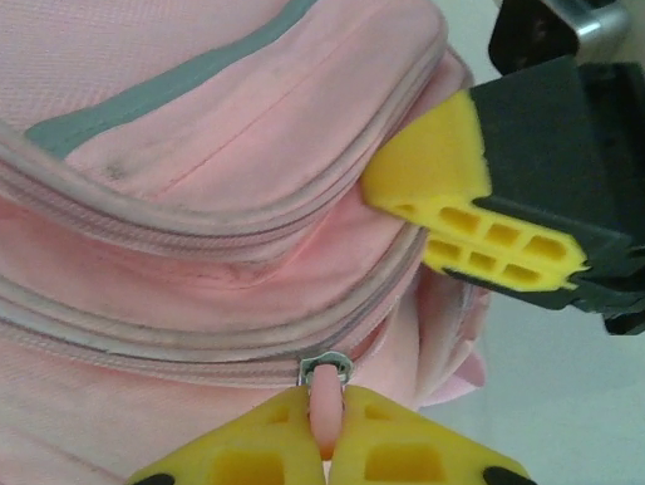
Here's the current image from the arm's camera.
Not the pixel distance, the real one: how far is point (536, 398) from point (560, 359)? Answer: 48 millimetres.
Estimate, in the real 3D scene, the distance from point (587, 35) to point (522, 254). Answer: 85 millimetres.
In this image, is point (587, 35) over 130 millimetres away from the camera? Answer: Yes.
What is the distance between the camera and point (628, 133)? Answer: 135 millimetres.
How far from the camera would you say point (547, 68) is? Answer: 135 millimetres.
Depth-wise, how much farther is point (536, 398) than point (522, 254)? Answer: 199 millimetres.
